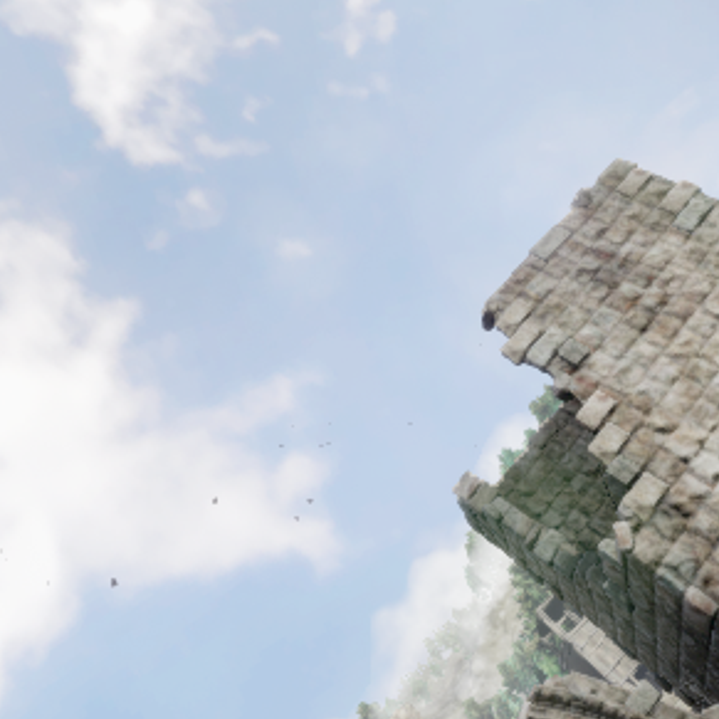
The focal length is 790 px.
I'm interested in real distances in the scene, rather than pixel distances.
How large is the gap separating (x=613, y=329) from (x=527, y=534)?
4.69 meters

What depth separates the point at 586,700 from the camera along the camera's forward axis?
998 centimetres

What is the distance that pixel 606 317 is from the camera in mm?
12617

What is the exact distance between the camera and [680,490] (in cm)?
1097

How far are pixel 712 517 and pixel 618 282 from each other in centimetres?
401

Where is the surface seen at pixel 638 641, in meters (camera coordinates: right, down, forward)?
(4.86, 4.60, 14.31)

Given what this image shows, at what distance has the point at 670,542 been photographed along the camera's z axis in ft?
35.1

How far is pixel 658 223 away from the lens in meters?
13.2

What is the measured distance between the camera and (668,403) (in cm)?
1161

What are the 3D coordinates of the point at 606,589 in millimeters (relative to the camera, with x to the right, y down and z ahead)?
(3903, 3380, 12860)

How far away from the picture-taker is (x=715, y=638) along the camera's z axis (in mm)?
10491

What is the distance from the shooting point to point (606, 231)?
1346 centimetres

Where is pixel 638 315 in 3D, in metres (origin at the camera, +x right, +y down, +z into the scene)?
(4.52, -0.83, 12.47)

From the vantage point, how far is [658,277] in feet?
41.6

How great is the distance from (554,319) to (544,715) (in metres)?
5.65
